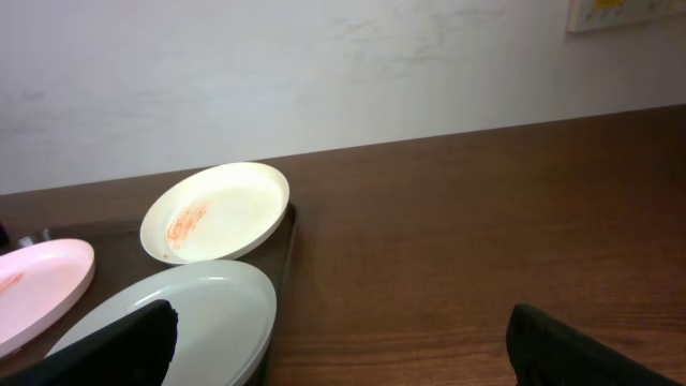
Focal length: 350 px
the surface at column 664, row 270 depth ... 29 cm
Euclidean the surface at column 548, row 364–the surface at column 664, row 270 ... 31 cm
measured depth of the surface at column 129, row 224 ... 49 cm
the surface at column 288, row 356 z distance from camera ... 27 cm
Euclidean distance the surface at column 538, row 38 to the surface at column 122, row 361 ... 62 cm
